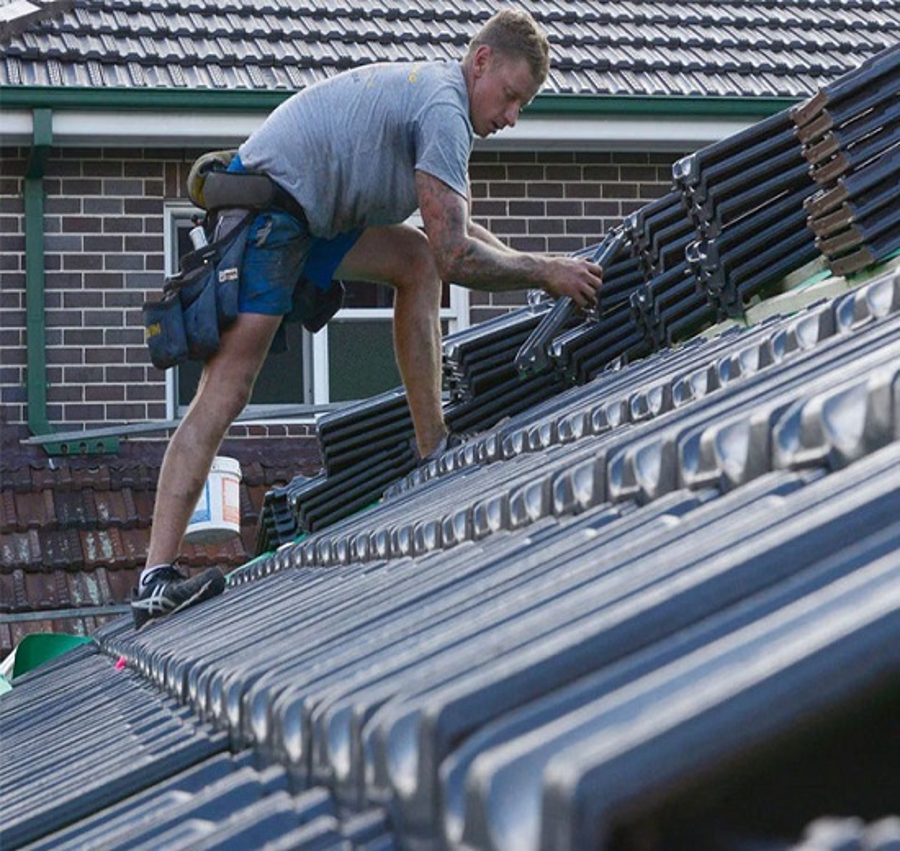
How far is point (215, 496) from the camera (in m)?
15.758
